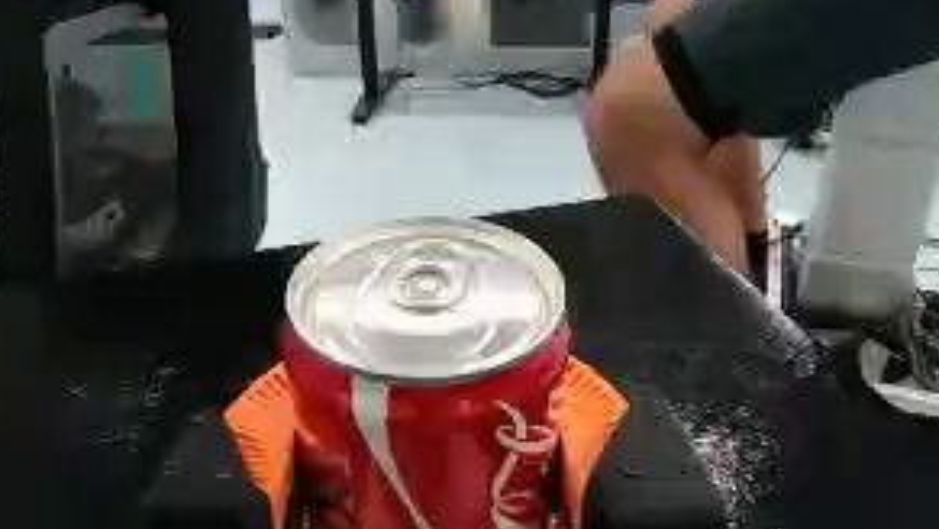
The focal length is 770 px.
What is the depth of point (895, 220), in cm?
108.6
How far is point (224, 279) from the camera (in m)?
0.44
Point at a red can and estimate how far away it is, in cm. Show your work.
Location: (430, 324)
Edges: (301, 461), (553, 461)
Span in pixels = 553 - 301 = 252 px
True span: about 4.9 cm
Distance from the camera = focal length * true span / span in pixels = 770 * 4.9 / 252 = 15.0 cm
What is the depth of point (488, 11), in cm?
304.5
